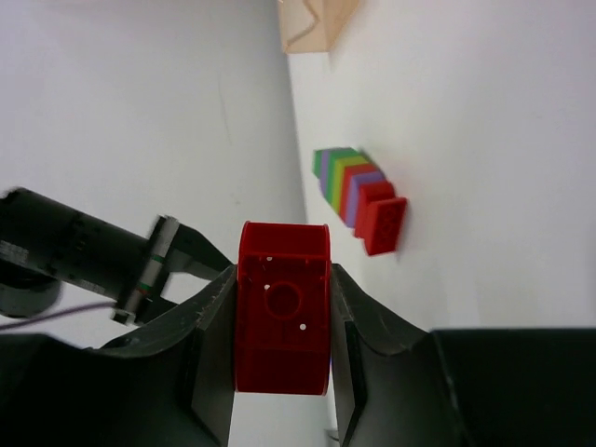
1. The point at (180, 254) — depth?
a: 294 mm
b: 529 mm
a: 294 mm
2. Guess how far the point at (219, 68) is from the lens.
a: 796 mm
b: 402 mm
a: 796 mm
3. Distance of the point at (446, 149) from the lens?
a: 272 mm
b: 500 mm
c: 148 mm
a: 272 mm
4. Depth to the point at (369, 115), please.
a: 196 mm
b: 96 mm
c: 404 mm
c: 404 mm
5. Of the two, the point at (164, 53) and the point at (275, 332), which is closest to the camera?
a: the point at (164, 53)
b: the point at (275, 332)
b: the point at (275, 332)
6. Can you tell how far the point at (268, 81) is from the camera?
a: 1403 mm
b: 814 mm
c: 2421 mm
b: 814 mm
